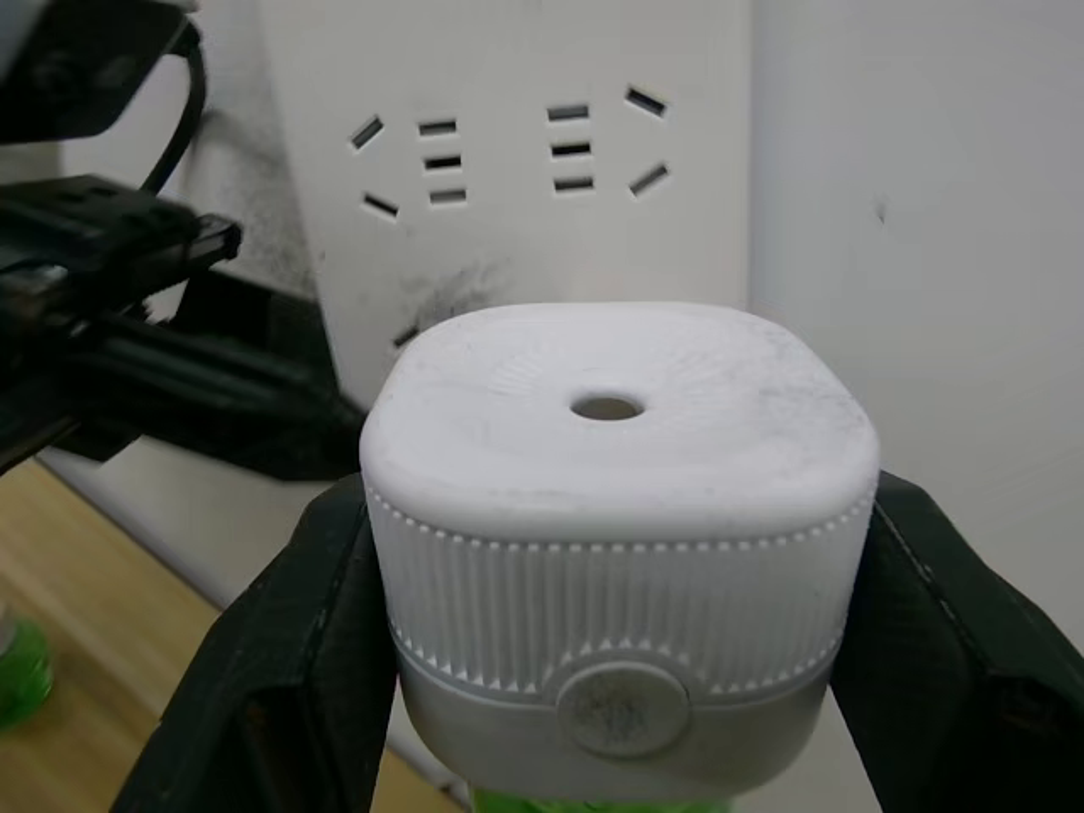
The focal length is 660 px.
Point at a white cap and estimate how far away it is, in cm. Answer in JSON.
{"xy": [622, 492], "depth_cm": 6.0}
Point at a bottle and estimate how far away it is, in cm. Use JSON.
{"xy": [24, 651], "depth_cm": 31.3}
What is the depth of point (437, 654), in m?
0.069
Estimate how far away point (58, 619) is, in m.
0.349
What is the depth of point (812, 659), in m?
0.069
